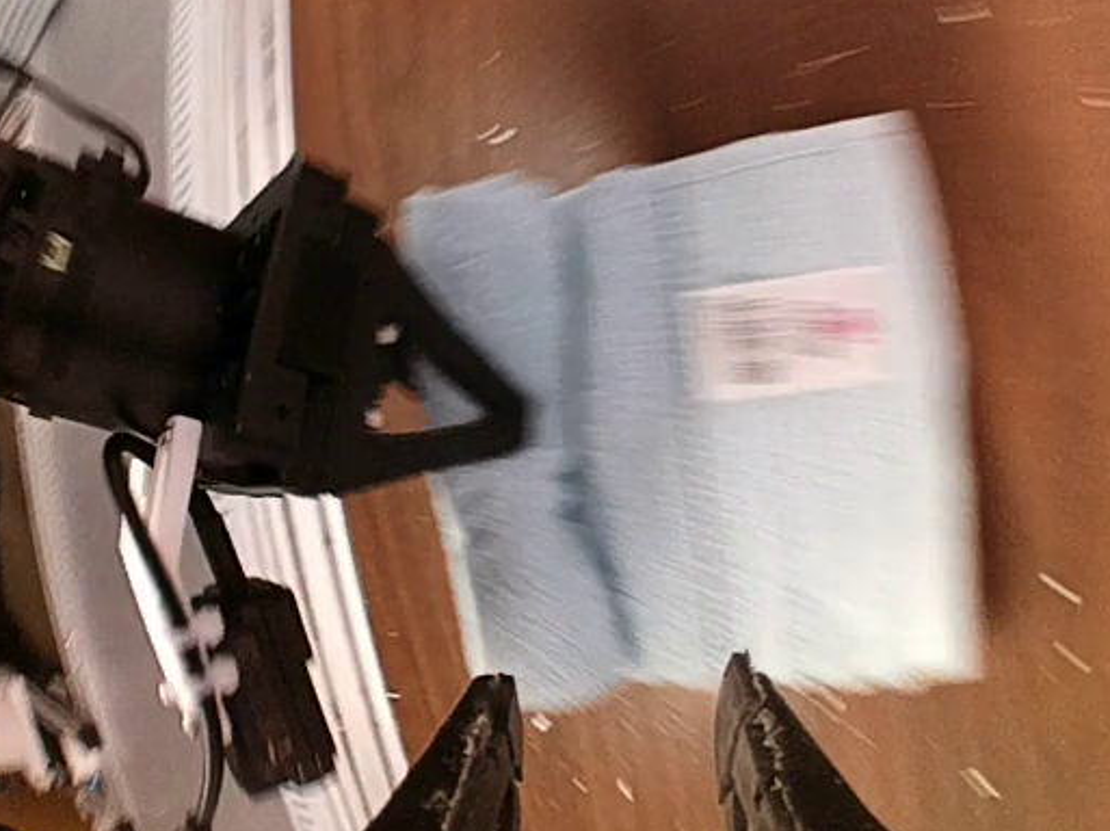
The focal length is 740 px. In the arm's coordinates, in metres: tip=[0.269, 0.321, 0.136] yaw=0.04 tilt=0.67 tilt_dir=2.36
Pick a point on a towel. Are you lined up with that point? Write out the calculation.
Towel: pixel (723, 325)
Where the gripper would land, going straight down: (818, 529)
Offset right in the image ~ -0.027 m
Offset up in the image ~ 0.058 m
Image right, in the arm's axes = (cos(yaw), sin(yaw)) = (cos(0.04), sin(0.04)) = (0.999, 0.040)
Image up, in the arm's axes = (-sin(yaw), cos(yaw)) = (-0.040, 0.999)
Move = offset right * image right + offset up * image up = -0.027 * (0.999, 0.040) + 0.058 * (-0.040, 0.999) = (-0.029, 0.057) m
Goal = tip + move = (0.269, 0.321) + (-0.029, 0.057) = (0.240, 0.378) m
Length of the move = sqrt((-0.029)**2 + 0.057**2) = 0.064 m
Lined up (within 0.02 m)? 0.064 >= 0.02, so no
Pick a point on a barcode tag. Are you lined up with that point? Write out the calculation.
Barcode tag: pixel (805, 332)
Where the gripper would land, going straight down: (818, 529)
Offset right in the image ~ -0.003 m
Offset up in the image ~ 0.055 m
Image right, in the arm's axes = (cos(yaw), sin(yaw)) = (cos(0.04), sin(0.04)) = (0.999, 0.040)
Image up, in the arm's axes = (-sin(yaw), cos(yaw)) = (-0.040, 0.999)
Move = offset right * image right + offset up * image up = -0.003 * (0.999, 0.040) + 0.055 * (-0.040, 0.999) = (-0.005, 0.055) m
Goal = tip + move = (0.269, 0.321) + (-0.005, 0.055) = (0.264, 0.376) m
Length of the move = sqrt((-0.005)**2 + 0.055**2) = 0.055 m
Lined up (within 0.02 m)? 0.055 >= 0.02, so no
